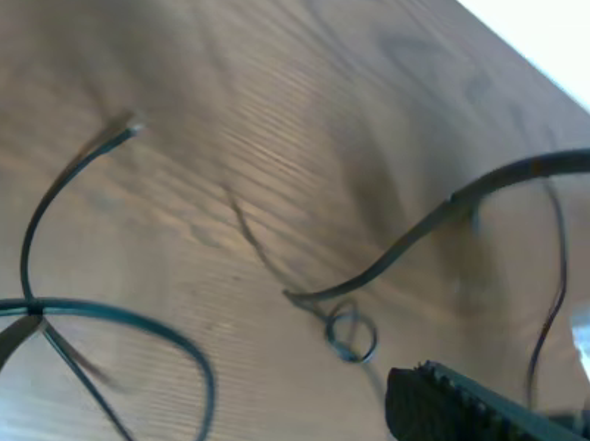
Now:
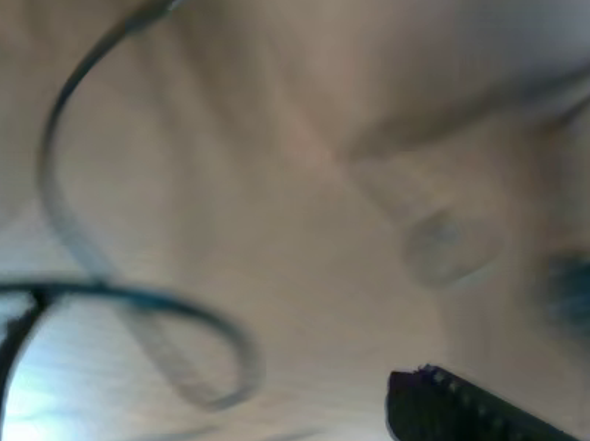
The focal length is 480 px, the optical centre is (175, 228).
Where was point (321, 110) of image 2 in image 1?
[259, 217]
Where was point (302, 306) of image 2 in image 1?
[254, 387]
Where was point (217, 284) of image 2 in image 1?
[176, 368]
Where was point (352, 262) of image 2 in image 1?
[296, 345]
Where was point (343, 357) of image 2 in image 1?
[295, 435]
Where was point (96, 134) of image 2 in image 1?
[72, 240]
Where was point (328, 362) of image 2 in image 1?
[282, 440]
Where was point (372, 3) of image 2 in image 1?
[295, 132]
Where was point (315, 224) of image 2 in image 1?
[261, 312]
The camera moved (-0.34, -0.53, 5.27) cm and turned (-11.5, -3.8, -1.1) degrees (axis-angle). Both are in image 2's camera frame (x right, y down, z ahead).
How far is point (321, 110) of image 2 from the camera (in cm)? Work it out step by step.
Match in image 1: (259, 217)
Lens distortion: small
Corrected for the turn = (259, 217) rotated by (11.5, 3.8, 1.1) degrees = (296, 120)
Parallax in x = 296 - 321 = -25 px
Pixels from centre = 296 - 175 = 121 px
Depth = (focal length · move right - pixels from centre · move ahead) / parallax = (480 · (-0.34) - 121 · 5.27) / (-25) = (-163.2 - 637.67) / (-25) = -800.87 / (-25) = 32.0 cm
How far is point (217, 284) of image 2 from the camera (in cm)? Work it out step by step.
Match in image 1: (176, 368)
Lens distortion: small
Corrected for the turn = (176, 368) rotated by (11.5, 3.8, 1.1) degrees = (206, 268)
Parallax in y = 268 - 284 = -16 px
Pixels from centre = 268 - 228 = 40 px
Depth = (focal length · move down - pixels from centre · move ahead) / parallax = (480 · (-0.53) - 40 · 5.27) / (-16) = (-254.4 - 210.8) / (-16) = -465.2 / (-16) = 29.1 cm
